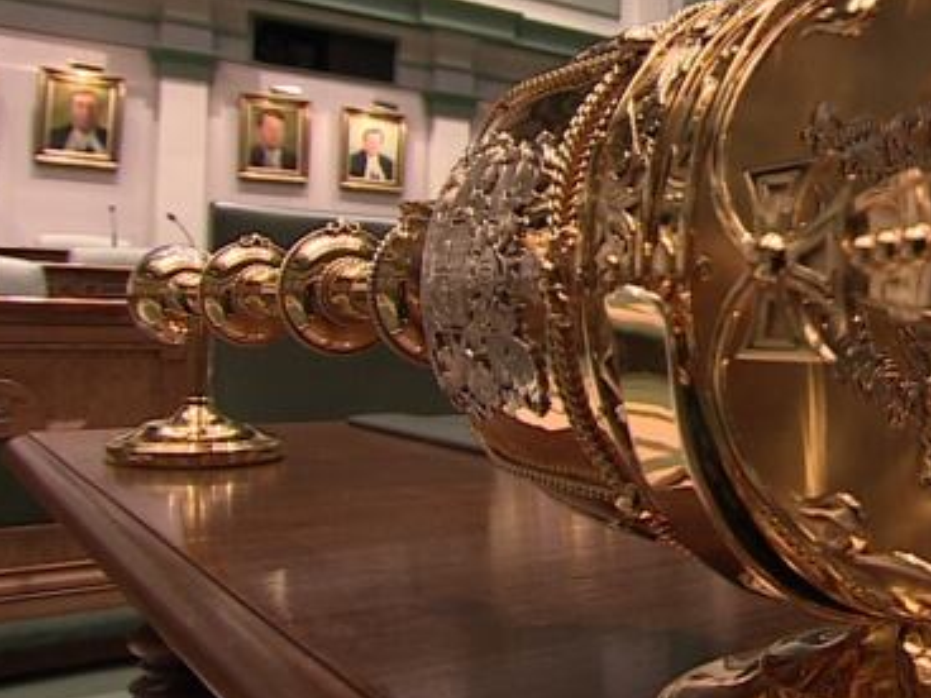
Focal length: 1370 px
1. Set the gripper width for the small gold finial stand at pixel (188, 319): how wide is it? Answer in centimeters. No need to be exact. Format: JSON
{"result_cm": 12}
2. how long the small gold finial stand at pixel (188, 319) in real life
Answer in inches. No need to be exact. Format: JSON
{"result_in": 8}
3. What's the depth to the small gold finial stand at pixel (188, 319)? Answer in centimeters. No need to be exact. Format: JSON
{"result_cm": 126}
